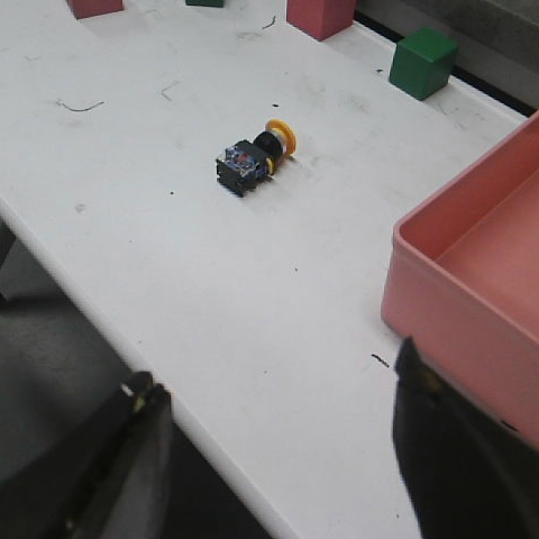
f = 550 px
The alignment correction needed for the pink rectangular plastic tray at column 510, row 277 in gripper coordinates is 194 mm right and 107 mm down.
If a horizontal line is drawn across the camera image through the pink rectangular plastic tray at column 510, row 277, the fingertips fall below it.
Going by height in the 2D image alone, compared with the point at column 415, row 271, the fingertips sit lower.
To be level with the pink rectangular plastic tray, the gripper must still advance 327 mm.
